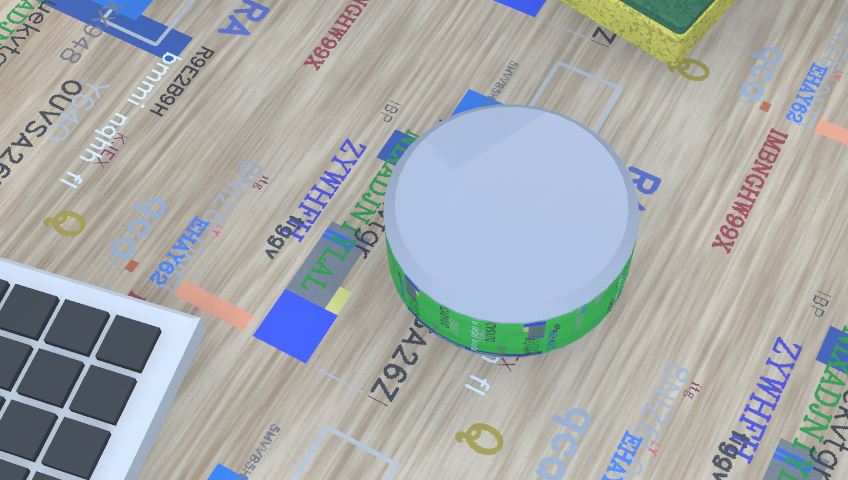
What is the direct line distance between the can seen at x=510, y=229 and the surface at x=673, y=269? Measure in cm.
6.8

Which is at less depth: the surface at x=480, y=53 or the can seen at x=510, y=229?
can seen at x=510, y=229

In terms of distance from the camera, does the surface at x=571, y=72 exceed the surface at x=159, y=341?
Yes.

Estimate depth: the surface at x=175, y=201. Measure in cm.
44.3

